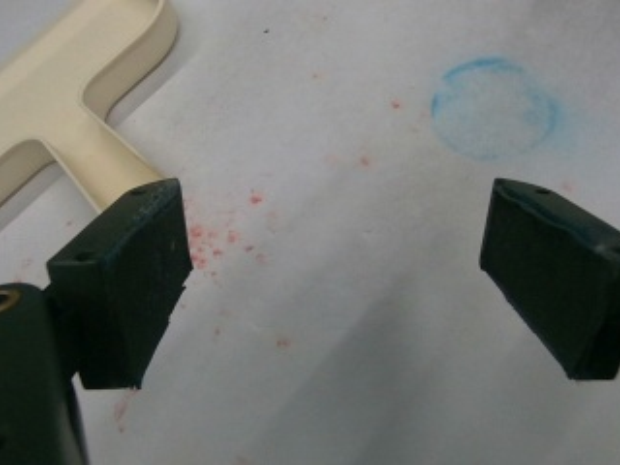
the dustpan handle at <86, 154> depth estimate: 206 mm
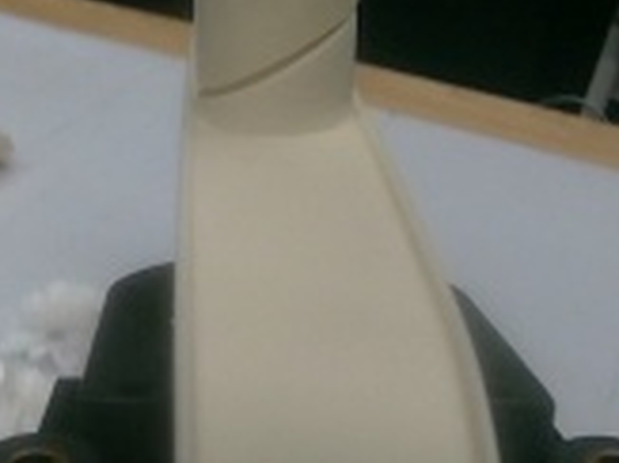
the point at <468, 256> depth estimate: 308 mm
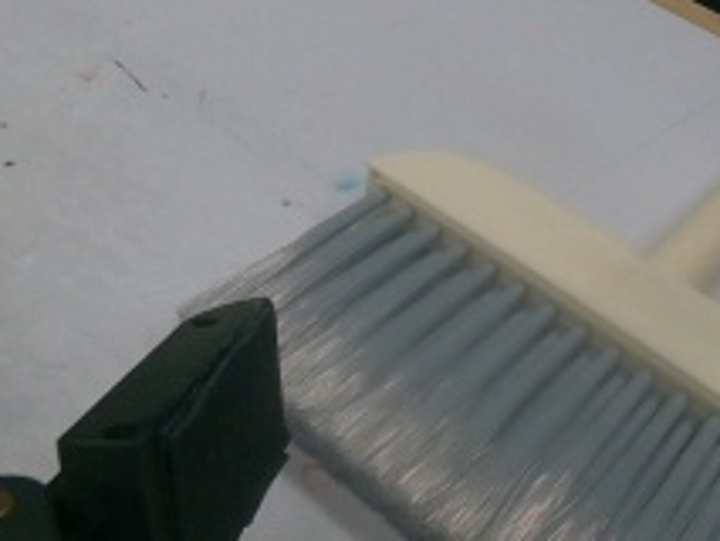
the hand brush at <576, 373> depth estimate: 169 mm
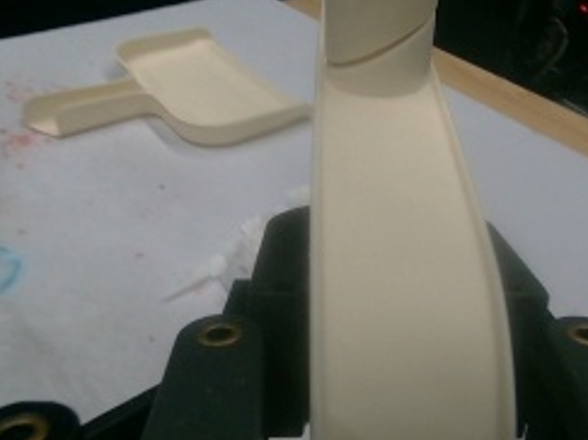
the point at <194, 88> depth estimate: 450 mm
